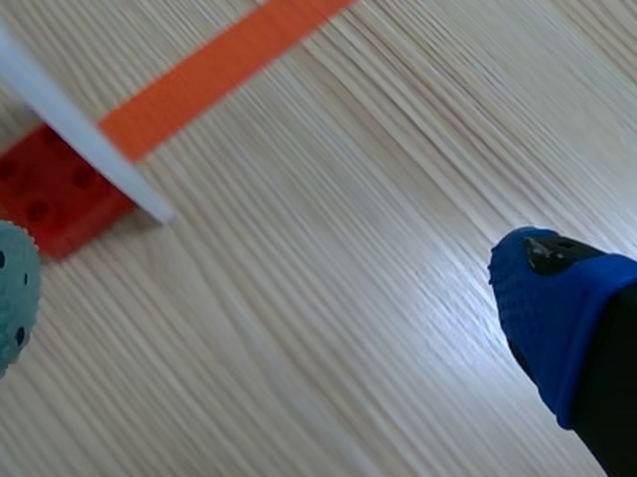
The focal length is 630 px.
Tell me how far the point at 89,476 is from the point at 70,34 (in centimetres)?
14.8

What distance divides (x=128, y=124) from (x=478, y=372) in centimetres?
14.1

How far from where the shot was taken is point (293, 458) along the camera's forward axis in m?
0.188

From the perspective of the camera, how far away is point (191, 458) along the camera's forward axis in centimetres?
18.7

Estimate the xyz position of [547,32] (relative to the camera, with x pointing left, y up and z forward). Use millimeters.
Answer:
(-83, 75, 225)

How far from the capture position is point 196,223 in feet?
0.668

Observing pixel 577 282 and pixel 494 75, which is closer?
pixel 577 282

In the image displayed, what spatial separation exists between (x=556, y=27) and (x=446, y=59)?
0.044m

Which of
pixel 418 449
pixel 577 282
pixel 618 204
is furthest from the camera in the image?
pixel 618 204

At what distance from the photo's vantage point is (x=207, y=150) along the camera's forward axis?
0.210 metres

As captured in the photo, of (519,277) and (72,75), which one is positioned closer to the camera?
(519,277)

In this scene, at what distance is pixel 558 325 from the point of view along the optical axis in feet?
0.323

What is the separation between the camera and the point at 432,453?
190mm

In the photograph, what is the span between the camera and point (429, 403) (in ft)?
0.634

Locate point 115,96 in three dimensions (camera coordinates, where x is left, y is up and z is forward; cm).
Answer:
(6.9, 4.9, 21.3)

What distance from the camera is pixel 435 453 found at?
0.190 meters

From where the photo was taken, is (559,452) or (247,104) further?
(247,104)

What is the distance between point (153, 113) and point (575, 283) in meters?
0.159

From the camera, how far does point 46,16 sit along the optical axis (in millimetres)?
219

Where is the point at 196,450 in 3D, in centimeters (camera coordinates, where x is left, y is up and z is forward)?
(3.7, -6.4, 18.7)

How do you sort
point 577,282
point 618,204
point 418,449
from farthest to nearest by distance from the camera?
point 618,204 > point 418,449 > point 577,282

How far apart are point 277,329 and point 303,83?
85mm

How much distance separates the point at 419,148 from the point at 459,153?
0.045ft
